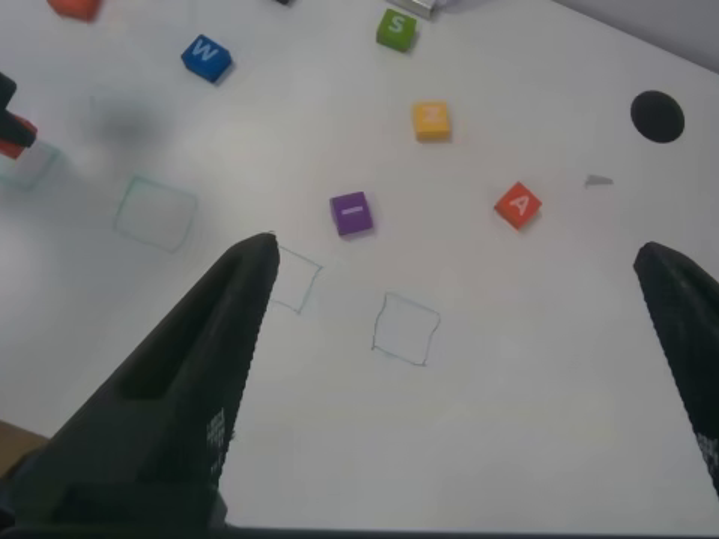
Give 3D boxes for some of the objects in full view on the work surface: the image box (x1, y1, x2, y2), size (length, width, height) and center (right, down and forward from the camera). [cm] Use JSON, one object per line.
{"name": "blue letter cube", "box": [181, 34, 232, 82], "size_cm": [3.4, 3.1, 1.7], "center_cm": [-13.3, -18.3, 45.0]}
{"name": "yellow letter cube", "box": [413, 102, 451, 141], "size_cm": [3.2, 3.0, 1.7], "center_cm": [6.6, -13.4, 44.3]}

